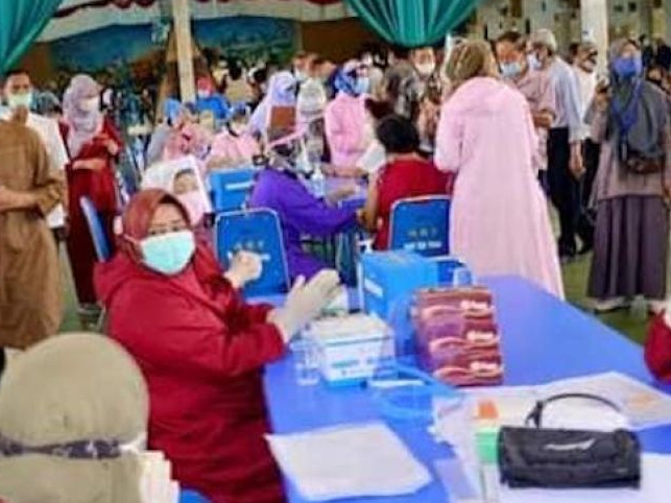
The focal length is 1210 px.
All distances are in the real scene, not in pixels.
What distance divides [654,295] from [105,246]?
2703mm

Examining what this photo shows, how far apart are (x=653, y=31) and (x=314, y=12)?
6.24 metres

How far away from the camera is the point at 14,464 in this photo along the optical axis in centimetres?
135

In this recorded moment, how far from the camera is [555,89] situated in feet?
26.0

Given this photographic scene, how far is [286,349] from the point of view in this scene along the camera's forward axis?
2752mm

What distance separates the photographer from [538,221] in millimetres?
4818

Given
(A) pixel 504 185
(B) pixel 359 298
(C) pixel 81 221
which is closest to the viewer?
(B) pixel 359 298

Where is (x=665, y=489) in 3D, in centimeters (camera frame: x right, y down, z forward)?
(47, 34, 180)

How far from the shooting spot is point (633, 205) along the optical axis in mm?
5942

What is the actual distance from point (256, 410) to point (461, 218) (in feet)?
7.18

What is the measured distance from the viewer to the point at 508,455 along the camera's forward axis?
177 centimetres

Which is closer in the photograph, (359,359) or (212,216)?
(359,359)

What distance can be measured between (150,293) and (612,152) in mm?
3750

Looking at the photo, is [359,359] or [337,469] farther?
[359,359]

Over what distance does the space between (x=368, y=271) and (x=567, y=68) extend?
5.36m

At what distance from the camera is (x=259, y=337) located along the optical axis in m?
2.67

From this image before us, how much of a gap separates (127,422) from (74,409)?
69 millimetres

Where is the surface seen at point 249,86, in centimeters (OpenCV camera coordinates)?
(-88, -171, 1244)

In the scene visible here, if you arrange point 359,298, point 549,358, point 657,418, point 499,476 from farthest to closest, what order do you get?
point 359,298, point 549,358, point 657,418, point 499,476

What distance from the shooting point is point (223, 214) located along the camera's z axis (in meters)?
4.95

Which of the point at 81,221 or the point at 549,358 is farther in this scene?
the point at 81,221

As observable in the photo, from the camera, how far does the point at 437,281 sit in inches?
112

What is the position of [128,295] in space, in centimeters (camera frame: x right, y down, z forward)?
(-46, 10, 268)
